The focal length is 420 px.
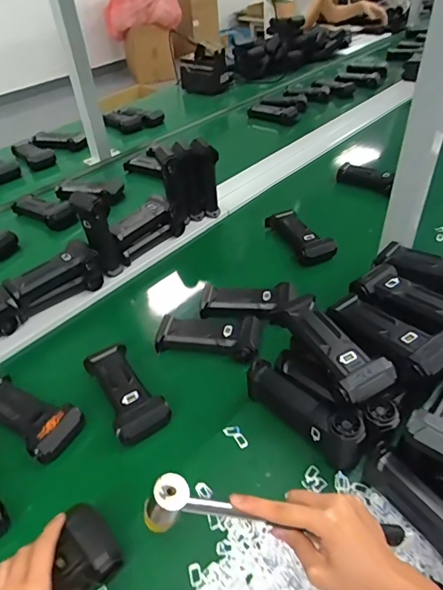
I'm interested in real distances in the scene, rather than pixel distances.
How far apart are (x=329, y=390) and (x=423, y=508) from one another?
147 mm

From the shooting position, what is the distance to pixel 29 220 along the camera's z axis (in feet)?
3.33

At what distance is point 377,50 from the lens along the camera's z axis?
1.97 metres

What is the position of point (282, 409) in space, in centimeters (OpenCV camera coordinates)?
(7.4, 14.0, 51.1)

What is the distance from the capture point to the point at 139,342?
819 millimetres

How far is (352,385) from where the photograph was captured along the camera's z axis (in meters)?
0.45

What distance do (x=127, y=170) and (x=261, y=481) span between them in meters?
0.92

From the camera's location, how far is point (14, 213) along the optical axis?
1.01 m

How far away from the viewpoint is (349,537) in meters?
0.33

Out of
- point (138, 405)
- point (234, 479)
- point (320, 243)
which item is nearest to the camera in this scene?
point (234, 479)

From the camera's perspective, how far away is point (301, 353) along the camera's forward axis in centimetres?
54.0

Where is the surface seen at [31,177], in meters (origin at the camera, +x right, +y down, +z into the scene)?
(-0.533, -0.330, 1.193)

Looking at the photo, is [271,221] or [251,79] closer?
[271,221]

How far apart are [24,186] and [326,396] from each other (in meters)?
1.05

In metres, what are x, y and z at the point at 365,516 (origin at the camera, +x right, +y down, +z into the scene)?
(0.124, 0.192, 0.361)

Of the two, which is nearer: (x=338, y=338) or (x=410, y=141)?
(x=338, y=338)

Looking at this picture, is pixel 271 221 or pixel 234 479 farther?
pixel 271 221

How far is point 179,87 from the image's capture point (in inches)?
68.11

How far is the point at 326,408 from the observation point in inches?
18.87

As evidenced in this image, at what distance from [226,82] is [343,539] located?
164.1 cm

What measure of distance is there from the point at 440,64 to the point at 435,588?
549 millimetres

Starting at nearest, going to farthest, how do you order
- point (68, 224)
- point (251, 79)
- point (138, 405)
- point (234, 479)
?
point (234, 479)
point (138, 405)
point (68, 224)
point (251, 79)

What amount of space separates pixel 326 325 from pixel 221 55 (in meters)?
1.36
